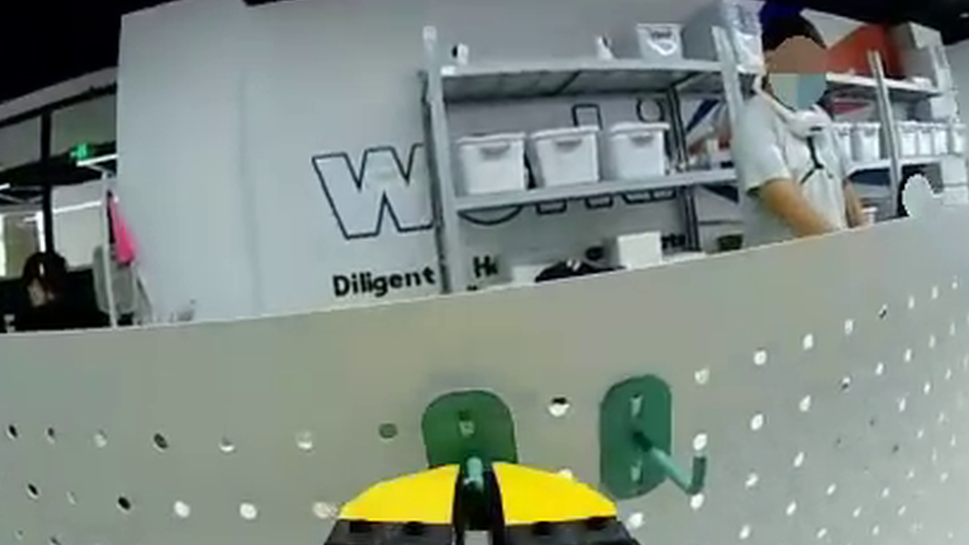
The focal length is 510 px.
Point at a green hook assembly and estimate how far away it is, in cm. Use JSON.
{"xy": [470, 424], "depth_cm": 13.2}
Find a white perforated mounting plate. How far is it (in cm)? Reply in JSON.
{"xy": [179, 479], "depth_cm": 13.2}
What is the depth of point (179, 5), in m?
2.35
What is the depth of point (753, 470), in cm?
15.4
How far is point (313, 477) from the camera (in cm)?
13.7
